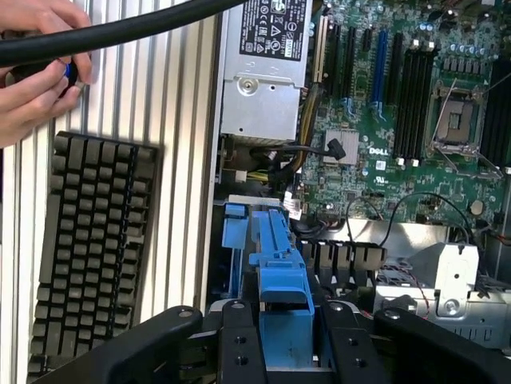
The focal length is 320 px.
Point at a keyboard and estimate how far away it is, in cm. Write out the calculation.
Position in the image: (101, 180)
Endpoints: (42, 256), (140, 267)
Span in the image = sqrt((140 - 42)**2 + (267 - 256)**2) = 99 px
Actual span ~ 11.9 cm
Depth = focal length * actual span / span in the image = 320 * 11.9 / 99 = 38.5 cm
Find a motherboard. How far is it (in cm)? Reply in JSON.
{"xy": [416, 103], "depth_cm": 41.5}
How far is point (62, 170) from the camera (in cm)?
38.4
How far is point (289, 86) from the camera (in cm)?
25.8
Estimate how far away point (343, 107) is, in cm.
41.1
